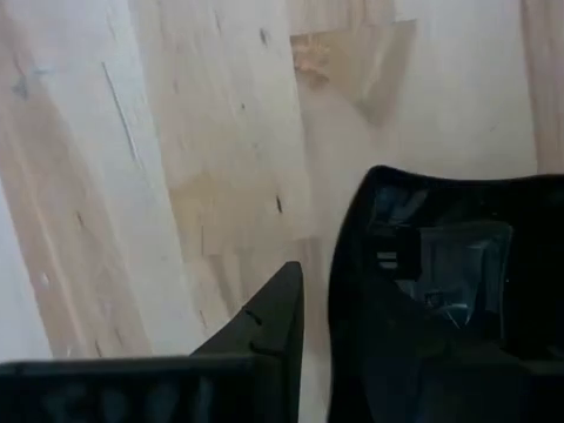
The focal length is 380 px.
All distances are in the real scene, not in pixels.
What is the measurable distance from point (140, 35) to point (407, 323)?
10.2 cm

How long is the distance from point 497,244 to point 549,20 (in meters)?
0.074

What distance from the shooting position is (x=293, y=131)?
0.381 feet

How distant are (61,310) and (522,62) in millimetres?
165

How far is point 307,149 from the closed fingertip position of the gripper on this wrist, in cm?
4.1

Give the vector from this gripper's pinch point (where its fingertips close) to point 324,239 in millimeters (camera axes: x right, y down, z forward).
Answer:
(0, -11, 14)

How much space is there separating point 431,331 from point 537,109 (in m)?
0.097

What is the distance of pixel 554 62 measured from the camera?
120 millimetres

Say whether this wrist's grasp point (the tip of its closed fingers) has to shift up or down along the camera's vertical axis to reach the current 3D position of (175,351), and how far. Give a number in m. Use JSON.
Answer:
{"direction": "down", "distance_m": 0.025}

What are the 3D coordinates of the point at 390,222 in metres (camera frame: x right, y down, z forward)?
(0.032, 0.003, 0.112)

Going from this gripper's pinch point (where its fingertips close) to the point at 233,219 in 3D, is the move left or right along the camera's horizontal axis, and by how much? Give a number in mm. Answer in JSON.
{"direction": "left", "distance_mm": 29}

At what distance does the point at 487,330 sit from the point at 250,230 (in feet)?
0.261

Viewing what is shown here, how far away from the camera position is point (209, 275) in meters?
0.121

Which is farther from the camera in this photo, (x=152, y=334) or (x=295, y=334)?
(x=152, y=334)

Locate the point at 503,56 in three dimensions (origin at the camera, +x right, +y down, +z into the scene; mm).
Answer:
(71, -49, 118)

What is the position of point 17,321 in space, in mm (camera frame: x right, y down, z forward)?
(-81, 34, 118)

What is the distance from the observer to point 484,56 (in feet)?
0.385

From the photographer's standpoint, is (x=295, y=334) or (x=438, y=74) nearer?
(x=295, y=334)

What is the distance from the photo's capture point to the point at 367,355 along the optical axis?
8.6 cm

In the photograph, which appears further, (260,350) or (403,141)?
(403,141)

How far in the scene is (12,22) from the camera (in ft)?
0.344

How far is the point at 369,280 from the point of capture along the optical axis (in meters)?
0.094

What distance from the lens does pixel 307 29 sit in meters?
0.112

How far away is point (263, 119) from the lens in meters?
0.115

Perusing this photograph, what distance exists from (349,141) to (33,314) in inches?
4.36
